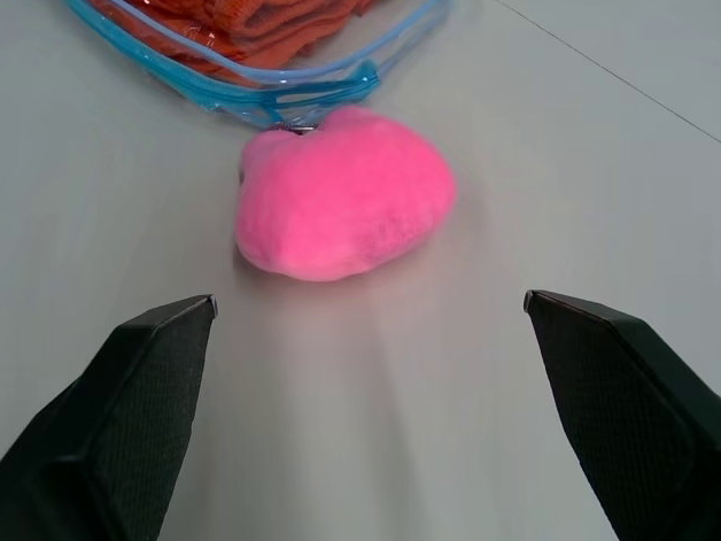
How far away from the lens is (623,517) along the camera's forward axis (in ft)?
0.225

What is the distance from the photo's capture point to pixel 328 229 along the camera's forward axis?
17.0cm

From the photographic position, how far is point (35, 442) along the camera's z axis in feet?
0.182

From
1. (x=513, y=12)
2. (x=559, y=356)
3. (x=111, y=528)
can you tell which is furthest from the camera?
(x=513, y=12)

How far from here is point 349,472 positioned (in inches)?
7.28

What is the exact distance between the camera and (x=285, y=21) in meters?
0.237

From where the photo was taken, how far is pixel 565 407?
8.6 centimetres

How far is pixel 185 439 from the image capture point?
0.273 feet

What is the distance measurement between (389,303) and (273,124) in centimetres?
10.9

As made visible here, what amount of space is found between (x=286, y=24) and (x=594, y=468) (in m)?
0.248

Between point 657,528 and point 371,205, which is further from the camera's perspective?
point 371,205

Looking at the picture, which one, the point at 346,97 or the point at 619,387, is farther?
the point at 346,97

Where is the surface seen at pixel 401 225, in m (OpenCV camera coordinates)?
(0.016, -0.018, 0.177)

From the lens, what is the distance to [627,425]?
6.8 centimetres

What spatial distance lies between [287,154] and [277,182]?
1.4 centimetres

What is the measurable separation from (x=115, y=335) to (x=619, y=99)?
0.345 m

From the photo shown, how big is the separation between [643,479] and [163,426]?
0.239 ft

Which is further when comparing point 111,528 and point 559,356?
point 559,356

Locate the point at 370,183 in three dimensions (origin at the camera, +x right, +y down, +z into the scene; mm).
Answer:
(4, -34, 174)

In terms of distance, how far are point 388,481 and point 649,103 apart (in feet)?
0.985

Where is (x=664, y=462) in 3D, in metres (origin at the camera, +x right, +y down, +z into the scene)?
(0.041, 0.026, 0.061)

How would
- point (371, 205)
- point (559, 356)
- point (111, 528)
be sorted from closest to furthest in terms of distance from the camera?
point (111, 528), point (559, 356), point (371, 205)

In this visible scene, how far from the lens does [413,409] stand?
0.197 metres
